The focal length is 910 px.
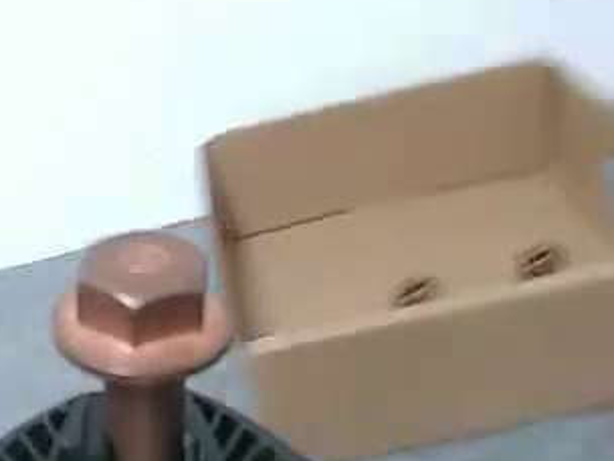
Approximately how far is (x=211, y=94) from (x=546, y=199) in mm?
193

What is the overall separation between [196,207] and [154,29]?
0.373ft

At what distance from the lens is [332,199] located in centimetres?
51.8

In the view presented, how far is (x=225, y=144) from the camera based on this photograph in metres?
0.49

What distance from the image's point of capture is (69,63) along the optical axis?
49.4 centimetres

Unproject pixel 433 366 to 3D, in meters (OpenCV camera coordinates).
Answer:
(0.047, 0.052, 0.353)

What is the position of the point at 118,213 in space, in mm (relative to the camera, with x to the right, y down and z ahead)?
(-114, -11, 545)

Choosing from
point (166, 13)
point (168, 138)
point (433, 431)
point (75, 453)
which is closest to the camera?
point (75, 453)

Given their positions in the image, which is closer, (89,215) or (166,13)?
(166,13)

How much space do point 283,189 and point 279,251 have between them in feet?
0.12

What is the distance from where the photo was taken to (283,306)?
459 millimetres

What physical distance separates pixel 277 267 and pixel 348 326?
154 millimetres

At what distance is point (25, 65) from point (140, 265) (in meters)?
0.41

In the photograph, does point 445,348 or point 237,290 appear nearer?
point 445,348

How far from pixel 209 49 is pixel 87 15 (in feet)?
0.23

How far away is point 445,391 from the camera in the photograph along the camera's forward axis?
0.36m

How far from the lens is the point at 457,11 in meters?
0.54

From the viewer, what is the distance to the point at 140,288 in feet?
0.34

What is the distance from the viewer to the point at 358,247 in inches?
19.47

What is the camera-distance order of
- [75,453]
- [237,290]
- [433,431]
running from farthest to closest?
[237,290], [433,431], [75,453]

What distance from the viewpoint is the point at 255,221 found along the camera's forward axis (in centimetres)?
51.2

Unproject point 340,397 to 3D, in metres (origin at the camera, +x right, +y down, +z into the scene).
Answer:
(0.013, 0.064, 0.353)

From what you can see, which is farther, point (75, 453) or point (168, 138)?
point (168, 138)
